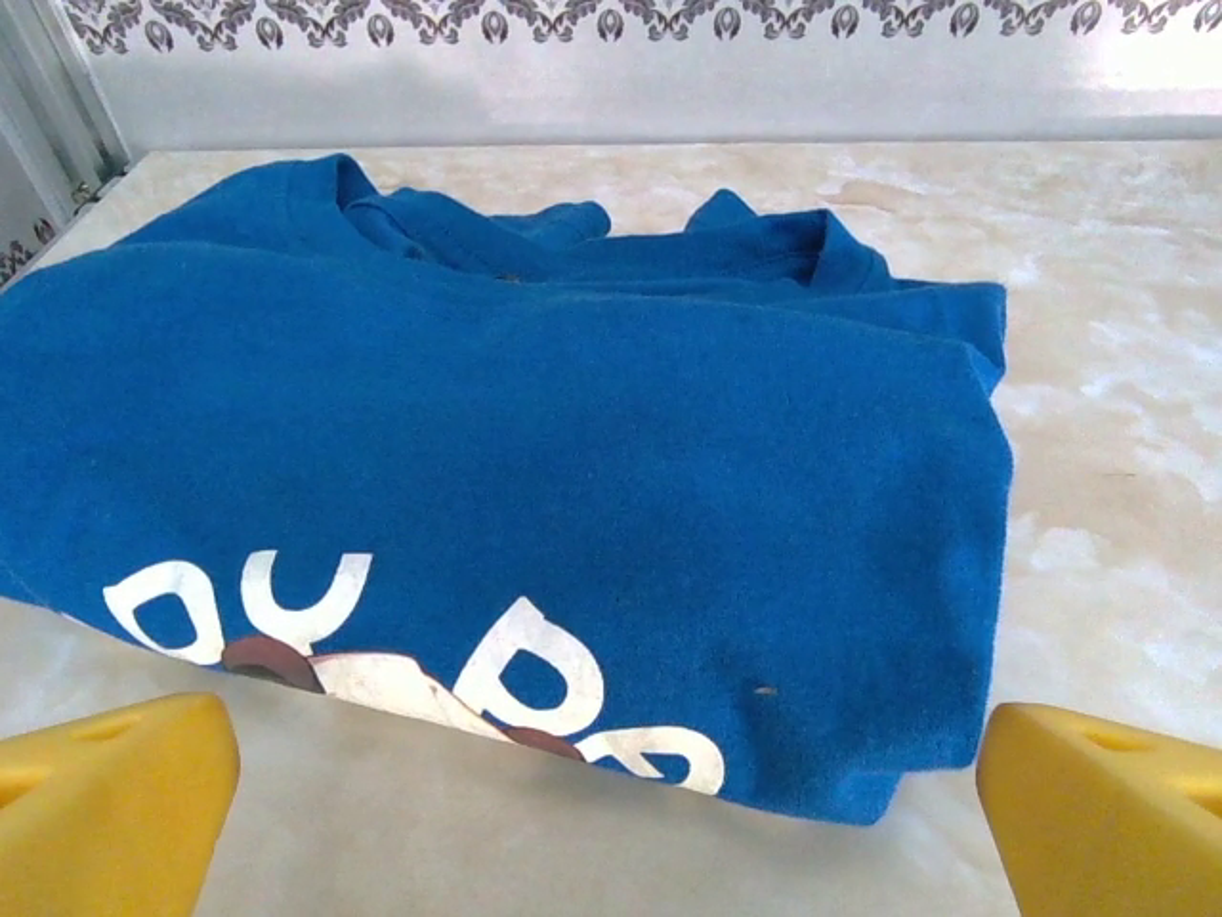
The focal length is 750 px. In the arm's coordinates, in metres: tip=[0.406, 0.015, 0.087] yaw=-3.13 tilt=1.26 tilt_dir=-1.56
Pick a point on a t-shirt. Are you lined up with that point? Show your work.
T-shirt: at (516, 516)
Spot straight below the gripper: (602, 913)
Gap right in the picture ≈ -0.018 m
Gap up in the picture ≈ 0.061 m
Picture right, in the arm's axes = (cos(yaw), sin(yaw)) = (cos(-3.13), sin(-3.13)) = (-1.000, -0.012)
Picture up, in the arm's axes = (-sin(yaw), cos(yaw)) = (0.012, -1.000)
Move = gap right · picture right + gap up · picture up = -0.018 · (-1.000, -0.012) + 0.061 · (0.012, -1.000) = (0.019, -0.061) m
New position = tip + move = (0.406, 0.015) + (0.019, -0.061) = (0.425, -0.046) m
Length of the move = √(0.019² + (-0.061)²) = 0.064 m
Lined up (within 0.02 m)? 0.064 ≥ 0.02, so no
